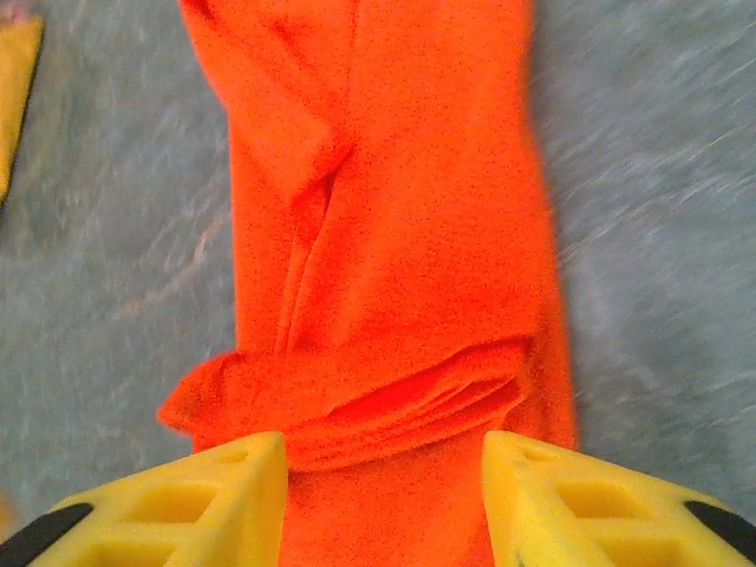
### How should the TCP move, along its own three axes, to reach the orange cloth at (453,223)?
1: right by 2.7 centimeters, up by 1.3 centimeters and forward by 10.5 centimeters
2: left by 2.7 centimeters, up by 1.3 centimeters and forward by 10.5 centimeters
1

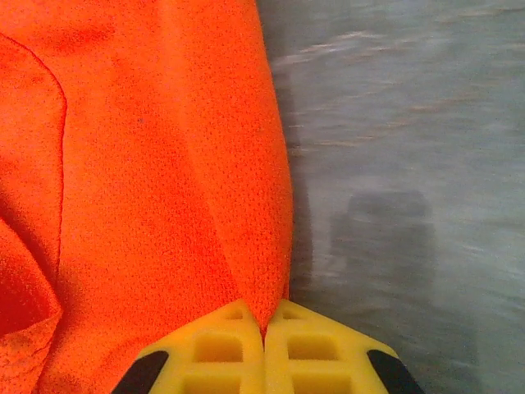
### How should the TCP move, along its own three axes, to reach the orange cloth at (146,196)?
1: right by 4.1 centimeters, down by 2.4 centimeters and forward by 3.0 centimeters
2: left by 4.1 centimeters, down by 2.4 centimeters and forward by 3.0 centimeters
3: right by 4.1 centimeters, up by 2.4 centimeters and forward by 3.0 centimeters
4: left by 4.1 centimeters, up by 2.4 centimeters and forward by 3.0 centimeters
4

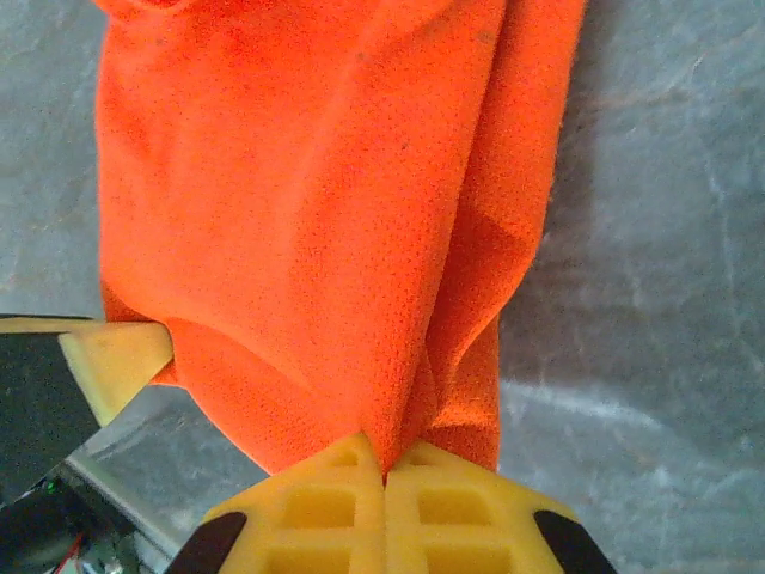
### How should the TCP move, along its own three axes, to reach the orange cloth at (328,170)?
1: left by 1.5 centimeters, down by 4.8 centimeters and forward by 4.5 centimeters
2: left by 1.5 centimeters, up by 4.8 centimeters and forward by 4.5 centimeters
2

